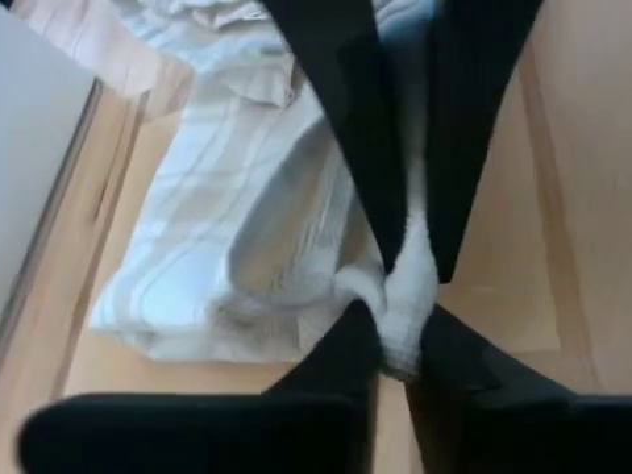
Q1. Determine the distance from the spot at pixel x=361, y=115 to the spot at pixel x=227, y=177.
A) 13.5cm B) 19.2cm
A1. A) 13.5cm

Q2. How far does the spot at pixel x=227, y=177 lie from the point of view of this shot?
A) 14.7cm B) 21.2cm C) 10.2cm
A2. B) 21.2cm

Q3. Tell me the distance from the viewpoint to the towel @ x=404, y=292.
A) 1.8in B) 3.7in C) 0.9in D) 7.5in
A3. B) 3.7in

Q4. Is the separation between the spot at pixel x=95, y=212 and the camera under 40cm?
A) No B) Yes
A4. B) Yes

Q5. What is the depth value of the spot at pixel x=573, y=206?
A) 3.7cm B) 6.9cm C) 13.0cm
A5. C) 13.0cm

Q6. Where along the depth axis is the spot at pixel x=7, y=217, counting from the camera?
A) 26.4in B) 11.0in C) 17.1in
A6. B) 11.0in

